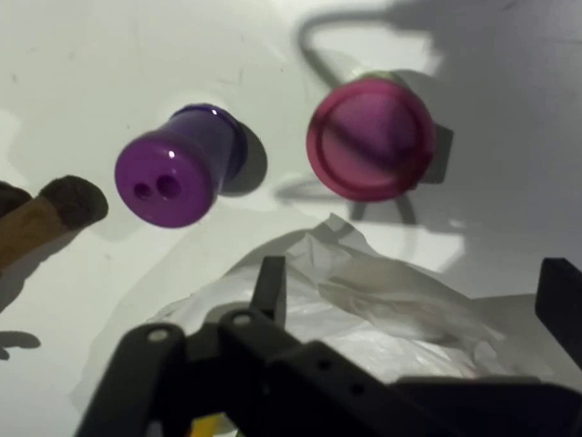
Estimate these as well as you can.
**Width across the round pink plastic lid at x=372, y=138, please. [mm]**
The real-world width of the round pink plastic lid at x=372, y=138 is close to 51 mm.

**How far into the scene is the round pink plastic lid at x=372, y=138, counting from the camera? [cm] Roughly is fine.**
In this image, the depth of the round pink plastic lid at x=372, y=138 is roughly 19 cm.

